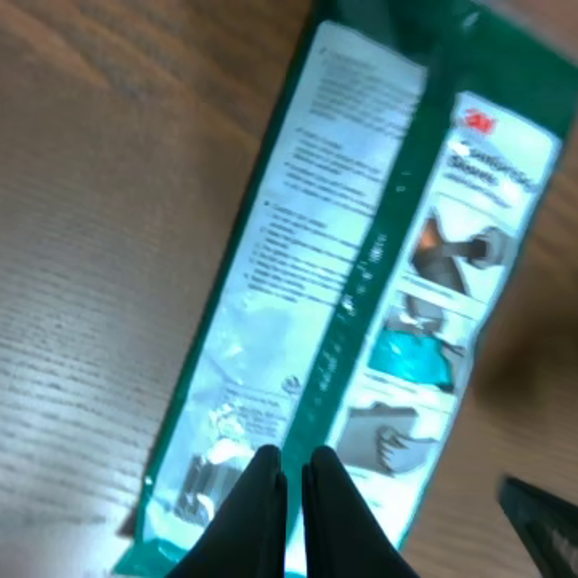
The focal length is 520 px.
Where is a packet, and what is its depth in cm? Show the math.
Position in the image: (423, 114)
Edge pixels: (224, 261), (474, 352)
Span in pixels = √((474 - 224)² + (352 - 261)²) = 266 px
True span ≈ 12.9 cm
Depth = focal length · true span / span in pixels = 520 · 12.9 / 266 = 25.2 cm
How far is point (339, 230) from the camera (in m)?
0.229
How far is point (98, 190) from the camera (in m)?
0.217
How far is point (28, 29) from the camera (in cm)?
20.2
